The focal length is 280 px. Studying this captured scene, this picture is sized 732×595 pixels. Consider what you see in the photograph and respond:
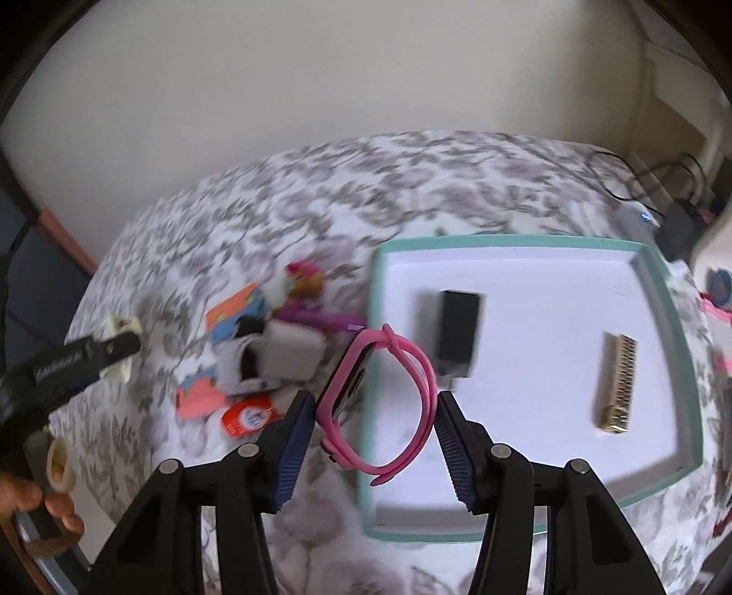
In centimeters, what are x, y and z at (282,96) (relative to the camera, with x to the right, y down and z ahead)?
(-16.2, -41.5, 37.5)

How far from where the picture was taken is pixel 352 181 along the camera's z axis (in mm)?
349

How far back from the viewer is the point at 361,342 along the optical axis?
0.381 feet

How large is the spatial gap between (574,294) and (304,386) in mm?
252

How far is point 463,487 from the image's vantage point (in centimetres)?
7.3

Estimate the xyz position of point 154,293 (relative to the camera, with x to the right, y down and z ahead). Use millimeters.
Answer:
(-341, -47, 347)

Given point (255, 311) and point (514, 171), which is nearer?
point (255, 311)

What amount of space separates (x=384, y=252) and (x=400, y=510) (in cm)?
20.7

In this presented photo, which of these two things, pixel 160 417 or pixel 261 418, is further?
pixel 160 417

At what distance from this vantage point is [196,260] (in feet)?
1.146

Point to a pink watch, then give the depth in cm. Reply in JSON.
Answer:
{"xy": [380, 403], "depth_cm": 20.3}

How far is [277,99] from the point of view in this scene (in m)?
0.379

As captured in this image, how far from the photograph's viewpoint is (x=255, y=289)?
0.870 ft

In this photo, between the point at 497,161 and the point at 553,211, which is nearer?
the point at 553,211

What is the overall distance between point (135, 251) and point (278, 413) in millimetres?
567

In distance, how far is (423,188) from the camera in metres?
0.311

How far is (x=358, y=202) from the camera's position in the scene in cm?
32.0

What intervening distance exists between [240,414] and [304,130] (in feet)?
1.613
